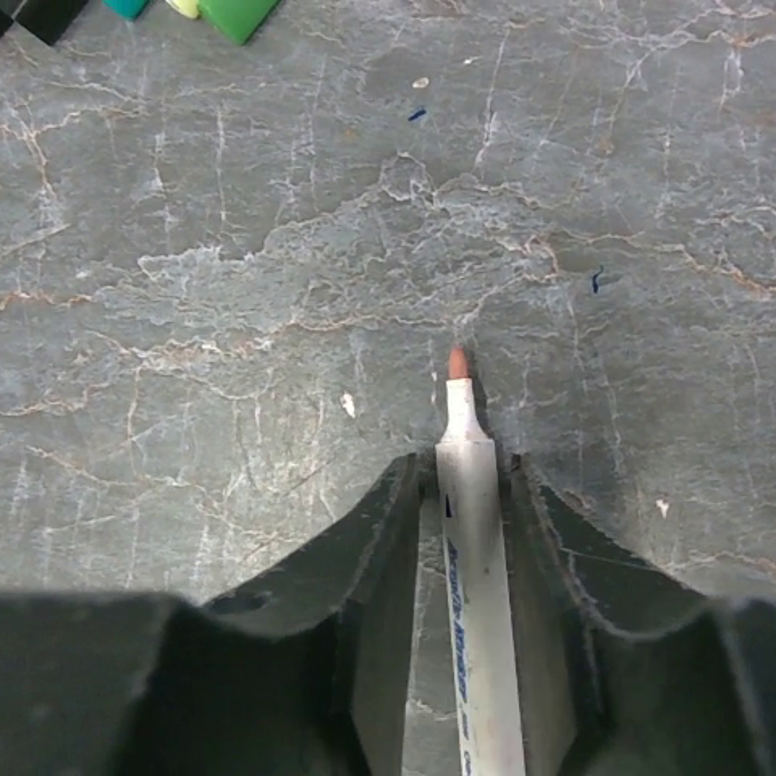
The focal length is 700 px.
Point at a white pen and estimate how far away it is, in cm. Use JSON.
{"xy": [464, 451], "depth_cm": 14.9}
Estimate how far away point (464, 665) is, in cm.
15.0
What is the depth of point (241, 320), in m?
0.160
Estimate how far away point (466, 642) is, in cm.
14.9
